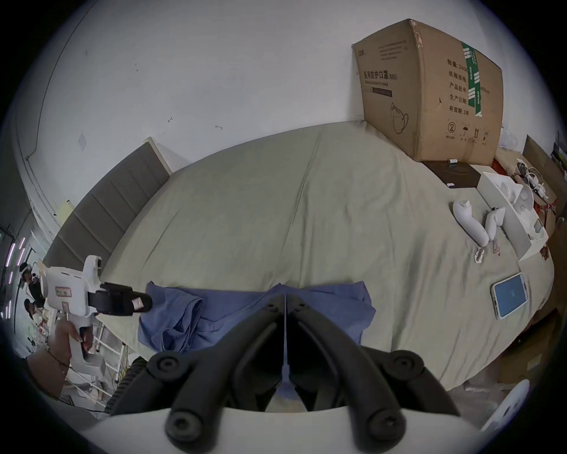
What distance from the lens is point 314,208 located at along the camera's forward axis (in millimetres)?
386

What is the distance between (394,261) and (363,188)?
0.701ft

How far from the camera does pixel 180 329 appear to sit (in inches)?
9.22

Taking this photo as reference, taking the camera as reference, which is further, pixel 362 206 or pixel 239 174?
pixel 239 174

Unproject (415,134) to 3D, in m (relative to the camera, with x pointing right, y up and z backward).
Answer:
(0.438, 0.308, -0.385)

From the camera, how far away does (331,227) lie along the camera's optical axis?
0.336 metres

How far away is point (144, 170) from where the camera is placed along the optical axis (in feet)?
2.890

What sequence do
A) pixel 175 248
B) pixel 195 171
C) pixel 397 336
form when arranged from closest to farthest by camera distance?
pixel 397 336, pixel 175 248, pixel 195 171

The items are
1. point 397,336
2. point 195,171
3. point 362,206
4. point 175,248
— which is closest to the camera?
point 397,336

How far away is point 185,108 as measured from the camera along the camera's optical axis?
0.802 meters

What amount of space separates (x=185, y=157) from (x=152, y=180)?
310mm

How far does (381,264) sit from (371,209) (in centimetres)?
13.8

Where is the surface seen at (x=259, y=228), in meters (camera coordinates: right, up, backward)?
(-0.056, -0.002, -0.391)

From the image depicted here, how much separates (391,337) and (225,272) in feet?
1.063

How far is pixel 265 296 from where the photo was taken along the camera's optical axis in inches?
10.51

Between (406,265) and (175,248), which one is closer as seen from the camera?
(406,265)

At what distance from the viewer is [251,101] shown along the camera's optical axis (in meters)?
0.807

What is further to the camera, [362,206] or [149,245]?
[149,245]

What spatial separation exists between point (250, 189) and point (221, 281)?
310 mm

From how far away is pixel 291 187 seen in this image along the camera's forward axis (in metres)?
0.472

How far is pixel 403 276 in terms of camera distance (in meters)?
0.226

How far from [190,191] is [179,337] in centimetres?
63.7

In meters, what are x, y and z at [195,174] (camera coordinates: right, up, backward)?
(-0.506, 0.306, -0.853)
